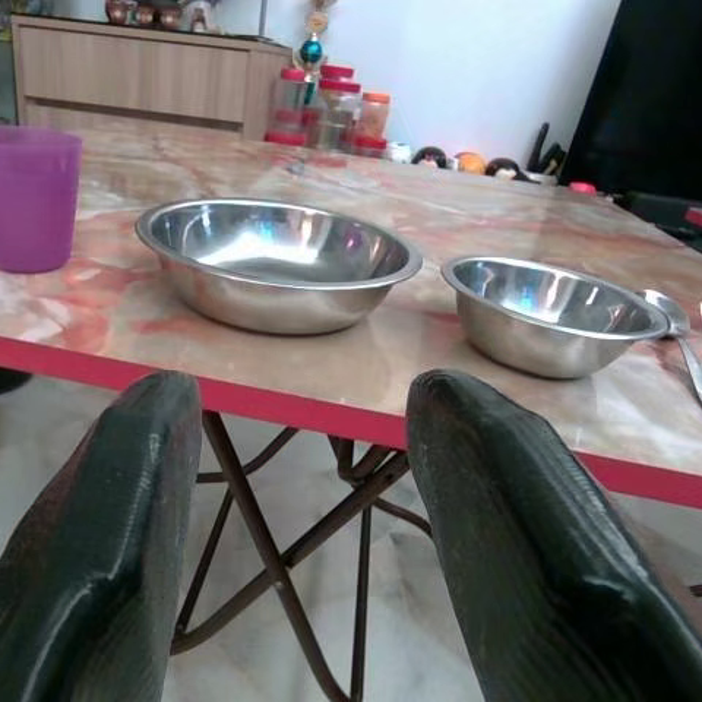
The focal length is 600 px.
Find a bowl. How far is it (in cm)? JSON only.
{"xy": [259, 263], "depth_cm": 41.8}
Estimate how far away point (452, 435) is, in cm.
8.4
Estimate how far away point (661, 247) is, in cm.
68.4
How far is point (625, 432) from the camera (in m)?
0.295
